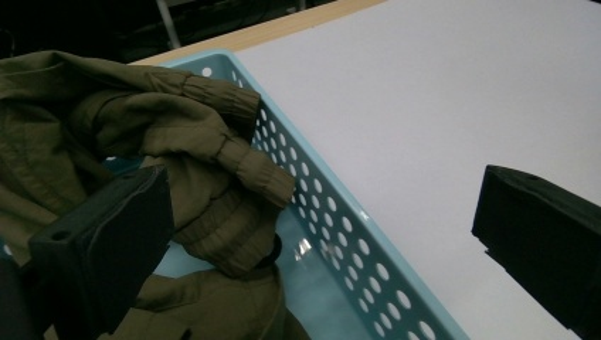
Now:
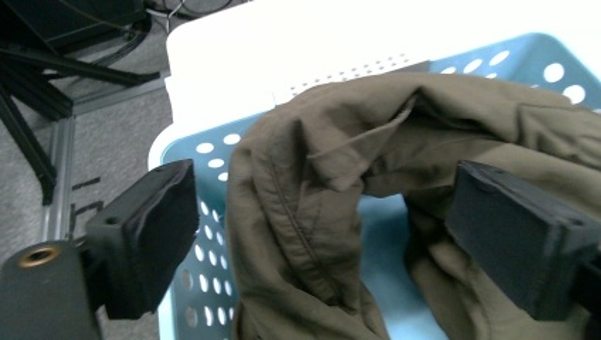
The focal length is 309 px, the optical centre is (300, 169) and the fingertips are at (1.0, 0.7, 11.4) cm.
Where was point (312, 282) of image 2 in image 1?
[46, 201]
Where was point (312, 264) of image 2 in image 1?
[39, 183]
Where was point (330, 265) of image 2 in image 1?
[53, 184]
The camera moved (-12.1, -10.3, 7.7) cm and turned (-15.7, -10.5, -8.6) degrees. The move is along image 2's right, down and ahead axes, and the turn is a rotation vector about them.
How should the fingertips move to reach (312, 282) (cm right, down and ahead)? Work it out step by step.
Same point in image 1: (46, 201)
Lens distortion: small
Corrected for the turn = (46, 201) rotated by (15.7, 10.5, 8.6) degrees = (129, 86)
Shift in y = 86 − 282 = -196 px
Pixels from centre = 86 − 169 = -83 px
Depth = (focal length × move down − pixels from centre × move ahead) / shift = (309 × (-10.3) − (-83) × 7.7) / (-196) = (-3182.7 − (-639.1)) / (-196) = -2543.6 / (-196) = 13.0 cm
Right of the camera = (x − centre x) × depth / focal length = (312 − 300) × 13.0 / 309 = 0.5 cm
Down from the camera = (y − centre y) × depth / focal length = (282 − 169) × 13.0 / 309 = 4.8 cm
Offset = (right, down, depth) − fingertips = (0.5, 4.8, 13.0) − (1.0, 0.7, 11.4) = (-0.5, 4.1, 1.6) cm
Would closing now pinch that exact spot? no
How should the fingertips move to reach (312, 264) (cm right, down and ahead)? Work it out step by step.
Same point in image 1: (39, 183)
Lens distortion: small
Corrected for the turn = (39, 183) rotated by (15.7, 10.5, 8.6) degrees = (123, 68)
Shift in y = 68 − 264 = -196 px
Pixels from centre = 68 − 169 = -101 px
Depth = (focal length × move down − pixels from centre × move ahead) / shift = (309 × (-10.3) − (-101) × 7.7) / (-196) = (-3182.7 − (-777.7)) / (-196) = -2405 / (-196) = 12.3 cm
Right of the camera = (x − centre x) × depth / focal length = (312 − 300) × 12.3 / 309 = 0.5 cm
Down from the camera = (y − centre y) × depth / focal length = (264 − 169) × 12.3 / 309 = 3.8 cm
Offset = (right, down, depth) − fingertips = (0.5, 3.8, 12.3) − (1.0, 0.7, 11.4) = (-0.5, 3.1, 0.9) cm
Would closing now pinch that exact spot? no
